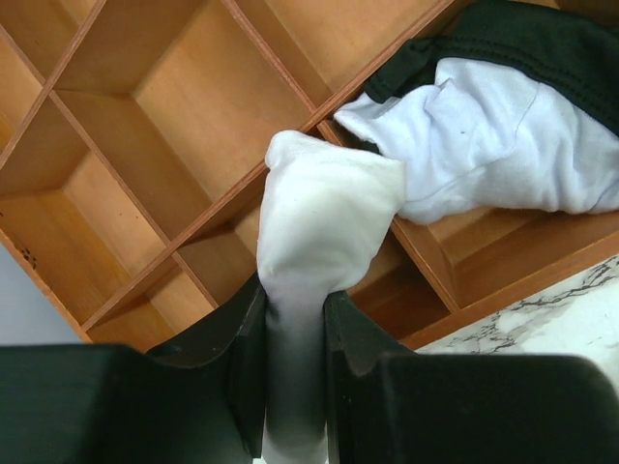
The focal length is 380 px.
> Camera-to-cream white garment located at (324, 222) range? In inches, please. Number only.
4.4
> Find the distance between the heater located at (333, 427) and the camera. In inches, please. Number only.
Not in frame.
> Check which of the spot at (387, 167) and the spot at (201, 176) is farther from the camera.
spot at (201, 176)
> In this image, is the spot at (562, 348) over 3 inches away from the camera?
Yes.
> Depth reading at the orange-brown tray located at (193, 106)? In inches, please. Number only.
7.4
